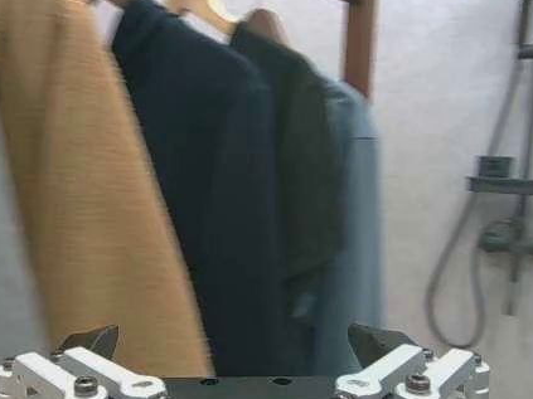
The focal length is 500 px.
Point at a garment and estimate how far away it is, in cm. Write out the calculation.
Pixel: (202, 101)
Edge pixels: (173, 17), (285, 363)
Size in pixels = sqrt((285 - 173)^2 + (363 - 17)^2) = 364 px
Actual size ≈ 31.8 cm
Depth = focal length * actual size / size in pixels = 500 * 31.8 / 364 = 43.7 cm
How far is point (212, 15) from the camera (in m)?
0.56
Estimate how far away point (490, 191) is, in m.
1.31
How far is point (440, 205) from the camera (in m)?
1.49
